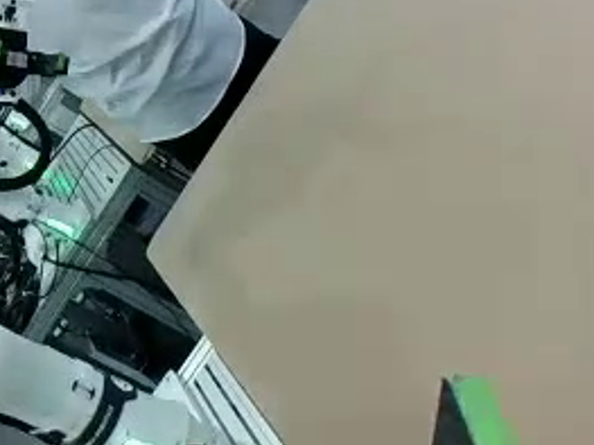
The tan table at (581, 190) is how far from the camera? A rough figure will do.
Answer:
62 cm
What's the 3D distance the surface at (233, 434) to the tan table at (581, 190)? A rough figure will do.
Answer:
63 cm
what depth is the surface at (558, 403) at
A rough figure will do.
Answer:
54 cm
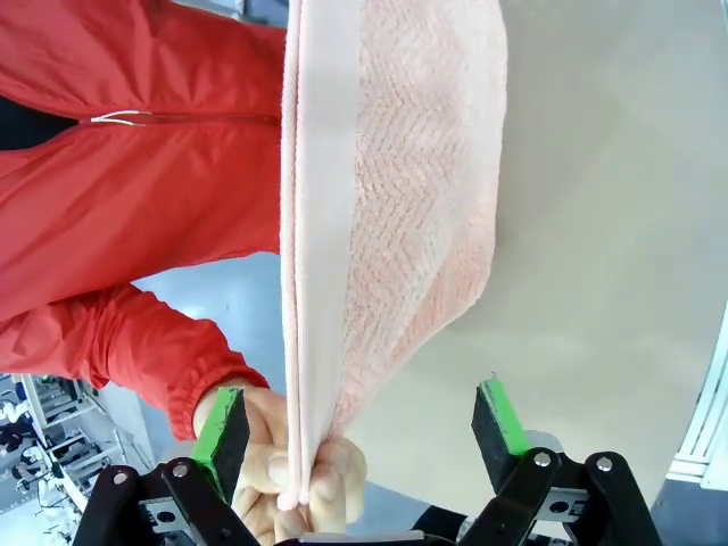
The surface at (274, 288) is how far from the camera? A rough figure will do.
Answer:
197 cm
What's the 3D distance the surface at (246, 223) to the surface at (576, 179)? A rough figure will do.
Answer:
46 cm
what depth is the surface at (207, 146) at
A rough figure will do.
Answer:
46 cm
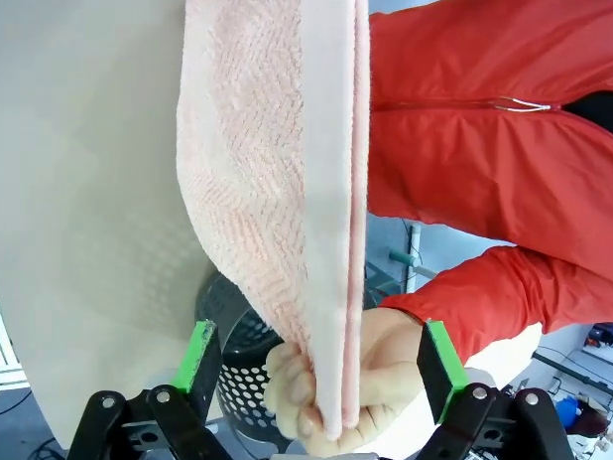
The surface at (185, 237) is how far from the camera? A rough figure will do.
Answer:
53 cm
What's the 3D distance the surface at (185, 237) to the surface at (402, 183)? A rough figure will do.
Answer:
35 cm
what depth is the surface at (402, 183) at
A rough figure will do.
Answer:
55 cm
